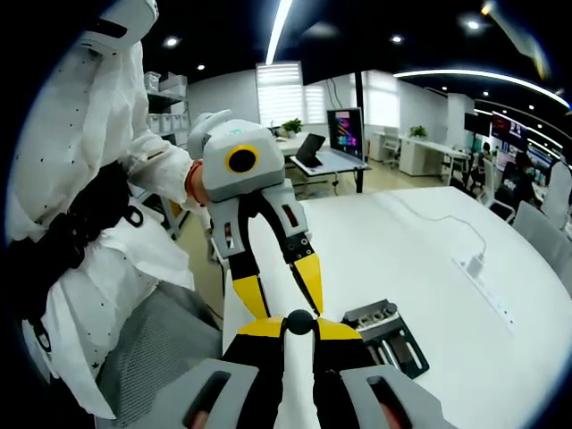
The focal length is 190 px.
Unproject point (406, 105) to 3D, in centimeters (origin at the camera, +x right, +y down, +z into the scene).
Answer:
(299.7, -326.2, 364.4)

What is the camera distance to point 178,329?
0.222 m

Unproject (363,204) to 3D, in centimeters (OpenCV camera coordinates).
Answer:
(25.4, -8.3, 66.2)

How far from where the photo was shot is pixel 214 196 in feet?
0.550

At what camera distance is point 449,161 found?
274.1 cm

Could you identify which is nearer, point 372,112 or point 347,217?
point 347,217

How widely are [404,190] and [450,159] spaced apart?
3.408m

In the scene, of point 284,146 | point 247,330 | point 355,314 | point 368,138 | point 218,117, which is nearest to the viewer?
point 247,330

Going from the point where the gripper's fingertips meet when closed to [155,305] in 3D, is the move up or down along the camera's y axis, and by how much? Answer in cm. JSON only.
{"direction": "down", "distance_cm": 5.1}

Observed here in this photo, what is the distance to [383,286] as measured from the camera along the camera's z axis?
1.143ft

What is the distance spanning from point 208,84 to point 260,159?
474.3 cm

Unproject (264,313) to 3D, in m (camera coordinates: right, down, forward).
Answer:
(-0.022, 0.066, 0.134)

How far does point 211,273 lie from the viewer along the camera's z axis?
1407 millimetres

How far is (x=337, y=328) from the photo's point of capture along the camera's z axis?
0.297 ft

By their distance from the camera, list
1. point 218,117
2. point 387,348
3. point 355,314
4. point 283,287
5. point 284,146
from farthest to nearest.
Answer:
point 284,146, point 283,287, point 355,314, point 387,348, point 218,117

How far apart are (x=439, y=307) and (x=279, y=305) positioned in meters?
0.327

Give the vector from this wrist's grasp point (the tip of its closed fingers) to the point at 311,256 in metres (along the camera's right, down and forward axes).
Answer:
(0.011, -0.037, 0.036)

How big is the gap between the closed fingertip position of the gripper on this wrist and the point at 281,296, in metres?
0.243

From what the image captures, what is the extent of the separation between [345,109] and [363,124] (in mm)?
133

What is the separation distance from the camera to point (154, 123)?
1319 mm

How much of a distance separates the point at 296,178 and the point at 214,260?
2.308 m

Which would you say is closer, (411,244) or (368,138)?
(411,244)

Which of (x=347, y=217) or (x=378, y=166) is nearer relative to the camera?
(x=347, y=217)

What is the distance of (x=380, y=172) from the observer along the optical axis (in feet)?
10.921

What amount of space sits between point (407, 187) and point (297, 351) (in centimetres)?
314.0

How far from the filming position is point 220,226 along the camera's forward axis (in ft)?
0.542

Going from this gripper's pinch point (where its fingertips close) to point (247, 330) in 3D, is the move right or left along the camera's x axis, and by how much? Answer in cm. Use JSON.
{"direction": "left", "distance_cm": 2.8}
